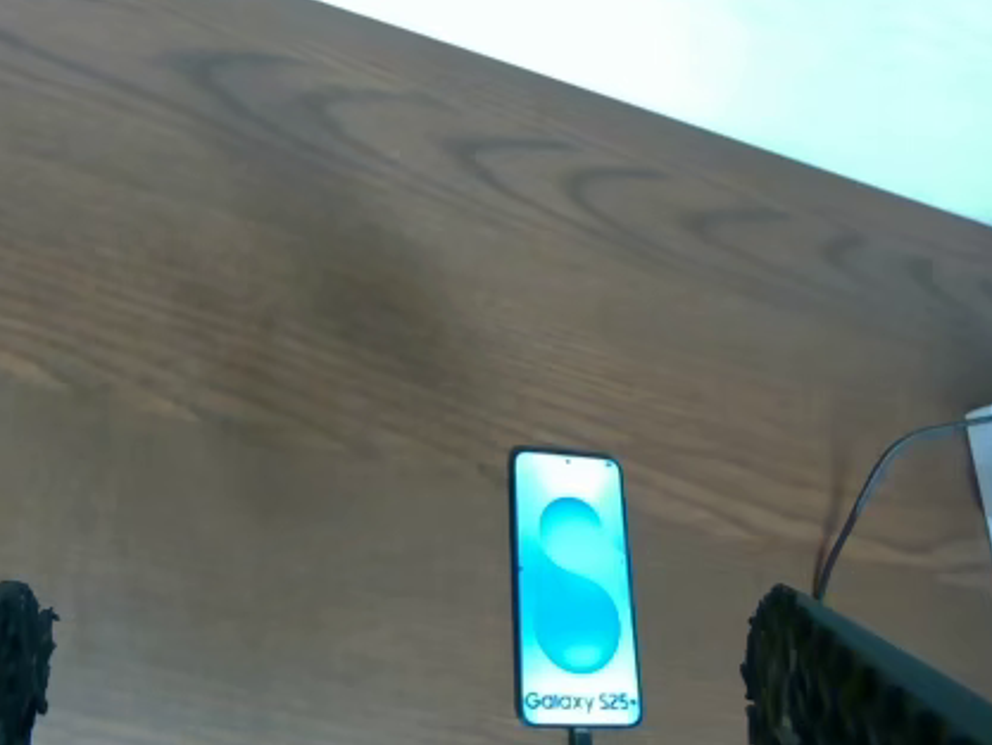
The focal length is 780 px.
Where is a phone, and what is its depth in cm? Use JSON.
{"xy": [576, 620], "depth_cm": 45.3}
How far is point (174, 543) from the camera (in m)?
0.416
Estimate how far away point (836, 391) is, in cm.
59.0
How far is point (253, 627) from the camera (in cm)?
41.0
